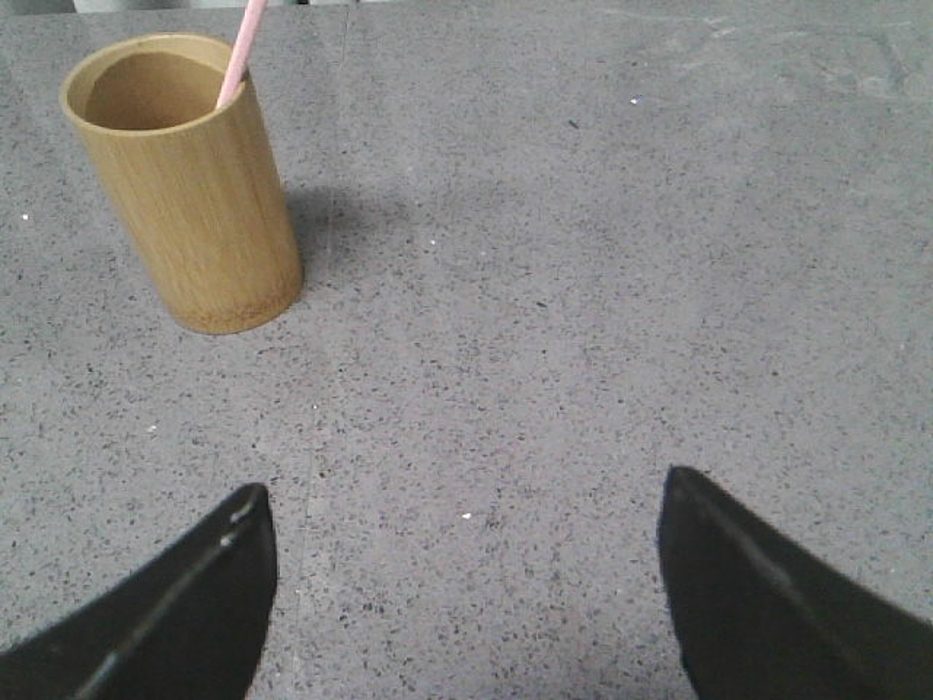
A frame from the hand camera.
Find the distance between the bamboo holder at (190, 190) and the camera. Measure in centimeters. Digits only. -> 31.1
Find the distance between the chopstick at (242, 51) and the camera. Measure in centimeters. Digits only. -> 30.2
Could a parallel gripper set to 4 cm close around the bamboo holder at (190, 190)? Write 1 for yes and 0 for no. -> 0
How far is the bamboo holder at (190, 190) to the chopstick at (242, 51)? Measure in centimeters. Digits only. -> 6.2
